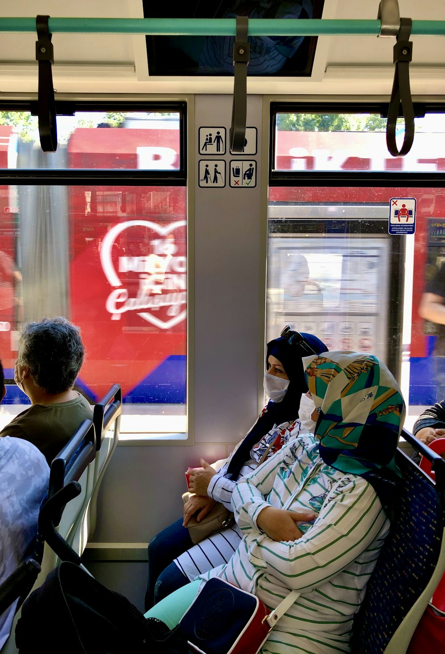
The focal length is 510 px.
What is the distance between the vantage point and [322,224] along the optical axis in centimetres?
283

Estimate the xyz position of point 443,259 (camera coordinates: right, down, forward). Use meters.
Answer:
(1.24, -0.38, 2.86)

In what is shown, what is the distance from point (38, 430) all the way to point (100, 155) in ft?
5.00

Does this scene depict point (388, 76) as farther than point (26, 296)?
No

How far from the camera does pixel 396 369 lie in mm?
2912

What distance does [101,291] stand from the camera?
287 centimetres

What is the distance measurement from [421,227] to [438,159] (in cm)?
37

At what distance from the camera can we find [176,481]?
2848mm

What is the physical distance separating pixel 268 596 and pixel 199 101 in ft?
7.47

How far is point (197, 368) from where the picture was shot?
2783 mm

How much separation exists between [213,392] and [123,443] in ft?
1.90

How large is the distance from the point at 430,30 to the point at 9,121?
2172 millimetres

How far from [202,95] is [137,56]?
1.35 ft

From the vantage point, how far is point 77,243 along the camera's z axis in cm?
285

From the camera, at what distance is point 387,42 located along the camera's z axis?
2.32 meters

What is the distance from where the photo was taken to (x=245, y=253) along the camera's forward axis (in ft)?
8.93

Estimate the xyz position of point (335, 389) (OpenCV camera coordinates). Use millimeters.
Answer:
(322, 177, 1459)

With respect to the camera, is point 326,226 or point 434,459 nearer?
point 434,459

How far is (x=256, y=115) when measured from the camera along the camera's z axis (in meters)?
2.65

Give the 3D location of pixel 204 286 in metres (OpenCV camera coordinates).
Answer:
(-0.10, -0.22, 2.74)

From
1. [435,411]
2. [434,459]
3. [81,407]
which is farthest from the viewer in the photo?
[435,411]

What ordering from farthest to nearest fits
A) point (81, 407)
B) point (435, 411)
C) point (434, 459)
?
1. point (435, 411)
2. point (81, 407)
3. point (434, 459)

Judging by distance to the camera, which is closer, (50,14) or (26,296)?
(50,14)
